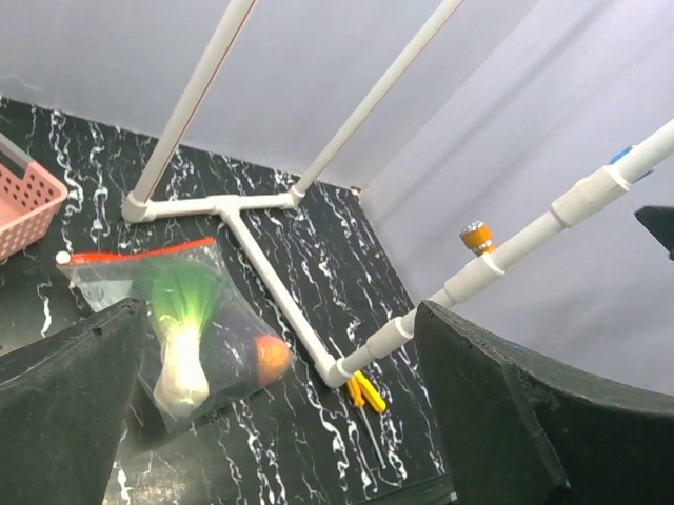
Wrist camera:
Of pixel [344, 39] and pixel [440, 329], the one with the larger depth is pixel [344, 39].
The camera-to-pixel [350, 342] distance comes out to eight hundred twenty-seven millimetres.
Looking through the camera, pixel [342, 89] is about nine hundred eighty-eight millimetres away.
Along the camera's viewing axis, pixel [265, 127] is nine hundred seventy-three millimetres out.
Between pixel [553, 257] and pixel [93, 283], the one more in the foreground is pixel [93, 283].
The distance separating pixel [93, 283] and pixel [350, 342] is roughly four hundred fifty-two millimetres.
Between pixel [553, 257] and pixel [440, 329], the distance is eight hundred sixty-six millimetres.
